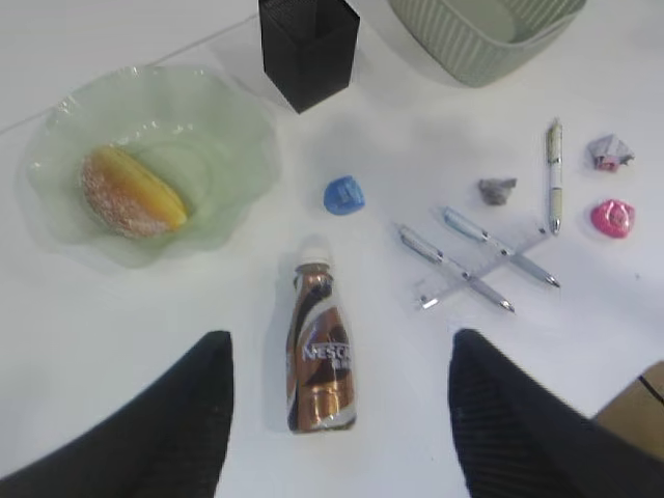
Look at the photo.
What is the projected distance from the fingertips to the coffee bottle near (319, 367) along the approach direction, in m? 0.252 m
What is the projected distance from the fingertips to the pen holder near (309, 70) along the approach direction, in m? 0.439 m
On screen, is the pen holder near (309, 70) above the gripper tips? yes
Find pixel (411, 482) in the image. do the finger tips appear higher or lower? higher
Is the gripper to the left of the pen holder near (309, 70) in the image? no
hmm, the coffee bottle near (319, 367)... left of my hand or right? left
